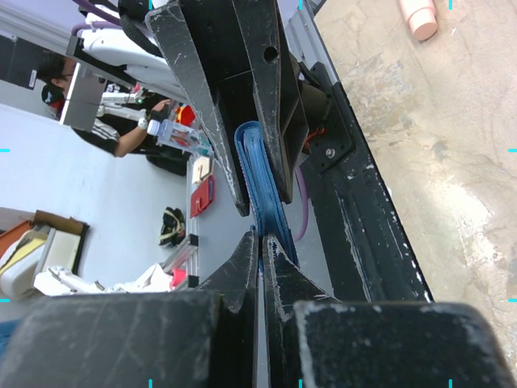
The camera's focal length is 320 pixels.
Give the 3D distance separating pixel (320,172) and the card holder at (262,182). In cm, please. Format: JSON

{"value_cm": 31.7}

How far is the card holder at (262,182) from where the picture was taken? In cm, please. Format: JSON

{"value_cm": 15.4}

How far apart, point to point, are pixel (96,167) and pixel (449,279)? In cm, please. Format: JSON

{"value_cm": 280.2}

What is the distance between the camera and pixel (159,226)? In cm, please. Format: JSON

{"value_cm": 269.1}

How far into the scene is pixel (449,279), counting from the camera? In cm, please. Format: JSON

{"value_cm": 28.6}

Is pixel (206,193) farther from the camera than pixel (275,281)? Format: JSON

{"value": true}

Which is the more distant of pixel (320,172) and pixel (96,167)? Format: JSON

{"value": "pixel (96,167)"}

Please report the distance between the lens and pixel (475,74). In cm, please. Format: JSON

{"value_cm": 30.9}

